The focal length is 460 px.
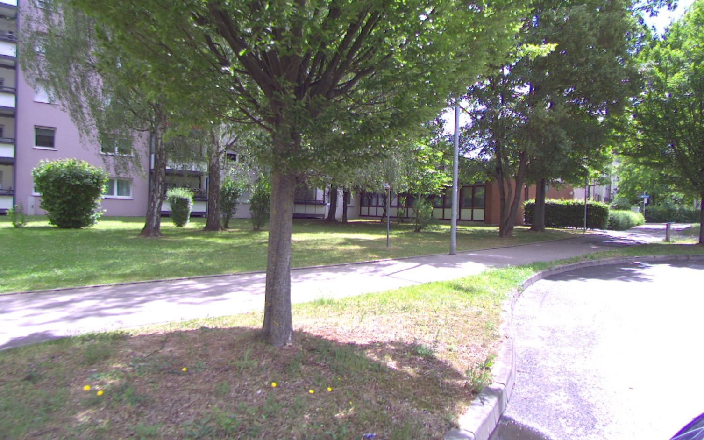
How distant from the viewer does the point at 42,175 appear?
58.4 feet

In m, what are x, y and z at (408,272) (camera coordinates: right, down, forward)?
(1.18, 1.08, 10.03)

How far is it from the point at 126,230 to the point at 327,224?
37.3ft

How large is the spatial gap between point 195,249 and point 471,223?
22.3m

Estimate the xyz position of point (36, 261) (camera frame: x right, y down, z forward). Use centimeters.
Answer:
(-675, 87, 936)

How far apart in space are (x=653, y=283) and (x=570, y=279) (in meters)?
1.53

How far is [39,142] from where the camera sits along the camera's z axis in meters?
28.5

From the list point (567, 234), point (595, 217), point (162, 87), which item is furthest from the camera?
point (595, 217)

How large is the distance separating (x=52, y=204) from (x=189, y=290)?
1502 centimetres

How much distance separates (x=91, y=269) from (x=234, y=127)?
227 inches

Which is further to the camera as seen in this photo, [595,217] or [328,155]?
[595,217]

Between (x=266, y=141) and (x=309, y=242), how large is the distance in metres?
11.9

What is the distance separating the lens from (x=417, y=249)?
14.3 m

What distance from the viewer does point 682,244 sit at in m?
19.1

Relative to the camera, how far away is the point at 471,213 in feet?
108

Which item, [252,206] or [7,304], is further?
[252,206]

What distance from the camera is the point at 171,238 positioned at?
49.8 ft

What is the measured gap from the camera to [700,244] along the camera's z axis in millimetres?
18800

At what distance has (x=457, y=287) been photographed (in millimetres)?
8434

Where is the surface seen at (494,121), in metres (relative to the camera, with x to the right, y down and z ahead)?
(5.11, -3.46, 17.35)

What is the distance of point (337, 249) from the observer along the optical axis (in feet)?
45.4

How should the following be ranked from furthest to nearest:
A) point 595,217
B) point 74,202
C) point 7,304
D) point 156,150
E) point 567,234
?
point 595,217 → point 567,234 → point 74,202 → point 156,150 → point 7,304
